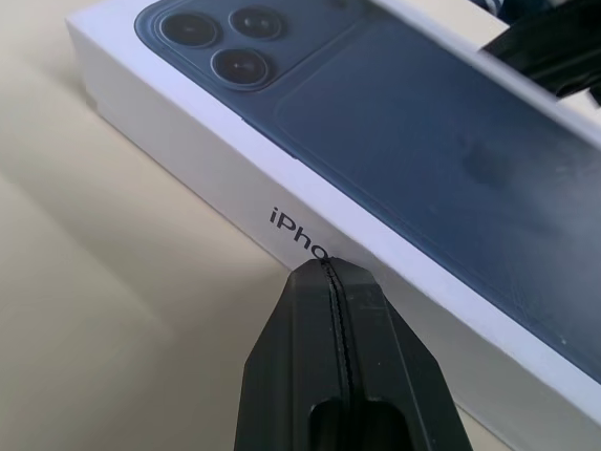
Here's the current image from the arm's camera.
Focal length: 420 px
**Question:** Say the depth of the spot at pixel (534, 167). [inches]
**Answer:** 4.5 in

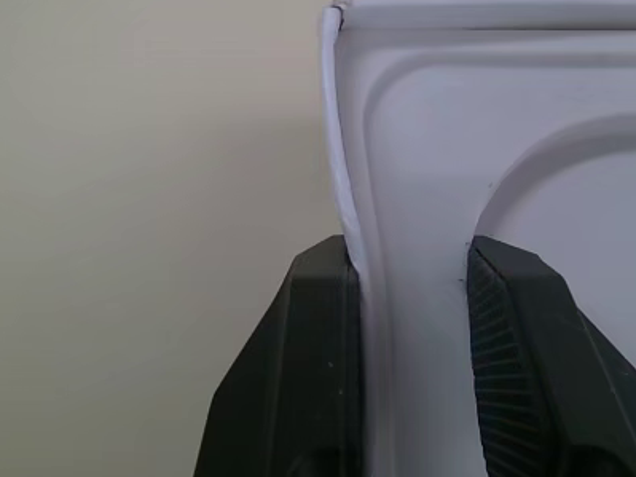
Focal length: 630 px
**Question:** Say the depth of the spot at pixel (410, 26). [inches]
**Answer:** 4.1 in

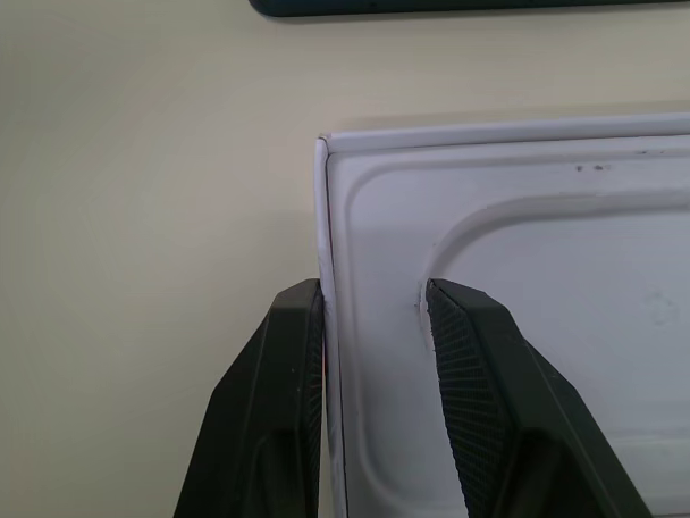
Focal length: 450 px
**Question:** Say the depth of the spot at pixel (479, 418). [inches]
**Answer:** 2.6 in

